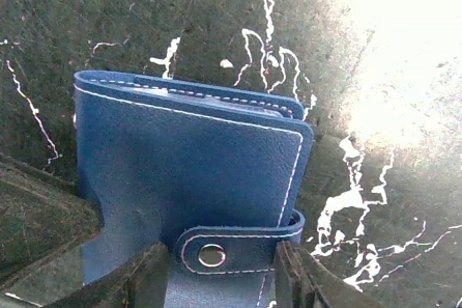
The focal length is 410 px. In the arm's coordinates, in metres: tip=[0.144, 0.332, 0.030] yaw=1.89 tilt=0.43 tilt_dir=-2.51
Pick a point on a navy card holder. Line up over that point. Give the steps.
Navy card holder: pixel (193, 167)
Spot straight below the gripper: (220, 248)
Error right in the image ≈ -0.009 m
Error up in the image ≈ 0.033 m
Image right, in the arm's axes = (cos(yaw), sin(yaw)) = (cos(1.89), sin(1.89)) = (-0.314, 0.949)
Image up, in the arm's axes = (-sin(yaw), cos(yaw)) = (-0.949, -0.314)
Move = error right × image right + error up × image up = -0.009 × (-0.314, 0.949) + 0.033 × (-0.949, -0.314) = (-0.028, -0.019) m
Goal = tip + move = (0.144, 0.332) + (-0.028, -0.019) = (0.116, 0.313) m
Length of the move = √((-0.028)² + (-0.019)²) = 0.034 m
Lined up before the move (within 0.02 m)? 0.034 ≥ 0.02, so no
